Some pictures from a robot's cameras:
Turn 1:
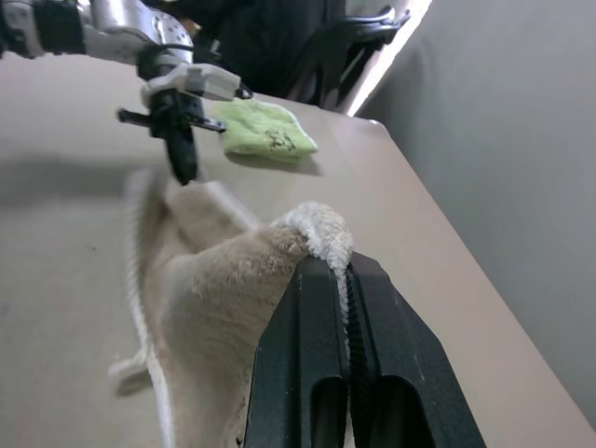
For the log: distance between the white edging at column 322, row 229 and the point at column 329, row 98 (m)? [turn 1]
0.89
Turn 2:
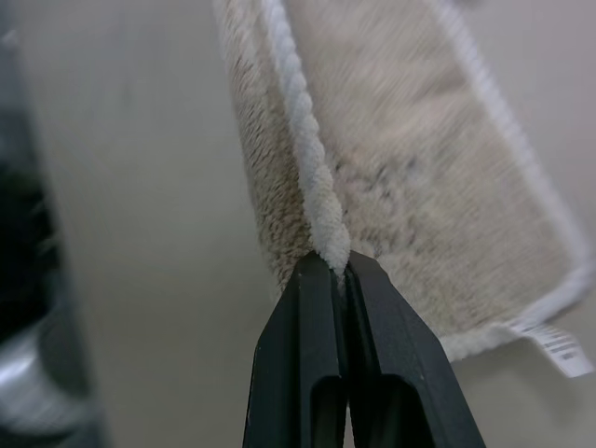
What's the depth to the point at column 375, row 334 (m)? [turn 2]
0.06
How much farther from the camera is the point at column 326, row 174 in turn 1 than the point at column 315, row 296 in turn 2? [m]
0.61
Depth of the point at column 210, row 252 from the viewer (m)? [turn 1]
0.14
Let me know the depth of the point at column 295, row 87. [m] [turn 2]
0.10
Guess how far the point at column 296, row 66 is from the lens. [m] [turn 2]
0.11
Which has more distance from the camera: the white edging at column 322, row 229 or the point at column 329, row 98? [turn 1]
point at column 329, row 98
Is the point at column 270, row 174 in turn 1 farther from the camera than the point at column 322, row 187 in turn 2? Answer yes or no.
Yes
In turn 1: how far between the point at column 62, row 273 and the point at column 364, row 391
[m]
0.38
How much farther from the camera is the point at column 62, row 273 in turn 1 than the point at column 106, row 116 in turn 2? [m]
0.14
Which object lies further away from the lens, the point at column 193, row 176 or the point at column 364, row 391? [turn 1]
point at column 193, row 176
